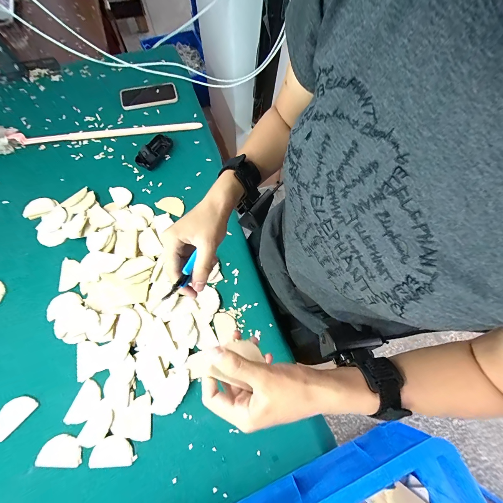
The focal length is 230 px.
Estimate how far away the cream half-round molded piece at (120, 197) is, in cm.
57.8
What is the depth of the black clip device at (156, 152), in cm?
62.5
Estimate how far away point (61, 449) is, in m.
0.396
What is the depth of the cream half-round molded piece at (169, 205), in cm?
58.0
